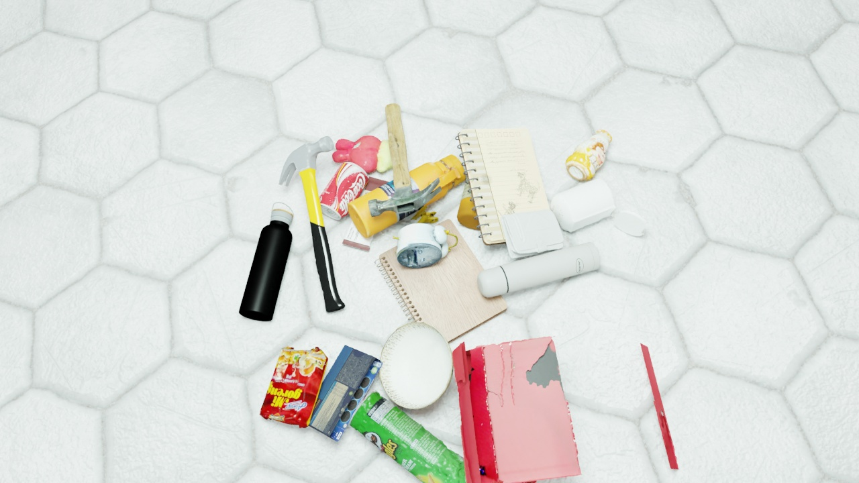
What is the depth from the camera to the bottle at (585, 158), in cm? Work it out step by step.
Edge pixels: (610, 134), (571, 177)
Real size across the line of sight ≈ 11.4 cm
Size in the image = √((610 − 571)² + (177 − 134)²) = 58 px
Focal length ≈ 620 px
Depth = focal length × real size ÷ size in the image = 620 × 11.4 ÷ 58 = 121.9 cm
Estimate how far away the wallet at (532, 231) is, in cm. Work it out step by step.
Edge pixels: (504, 238), (559, 225)
Real size across the line of sight ≈ 10.2 cm
Size in the image = √((559 − 504)² + (238 − 225)²) = 57 px
Depth = focal length × real size ÷ size in the image = 620 × 10.2 ÷ 57 = 110.9 cm
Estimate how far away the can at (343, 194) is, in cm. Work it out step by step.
Edge pixels: (359, 166), (326, 216)
Real size across the line of sight ≈ 11.8 cm
Size in the image = √((359 − 326)² + (216 − 166)²) = 60 px
Depth = focal length × real size ÷ size in the image = 620 × 11.8 ÷ 60 = 121.9 cm
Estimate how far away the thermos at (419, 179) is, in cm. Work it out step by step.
Edge pixels: (352, 222), (461, 163)
Real size across the line of sight ≈ 23.8 cm
Size in the image = √((461 − 352)² + (222 − 163)²) = 124 px
Depth = focal length × real size ÷ size in the image = 620 × 23.8 ÷ 124 = 119.0 cm
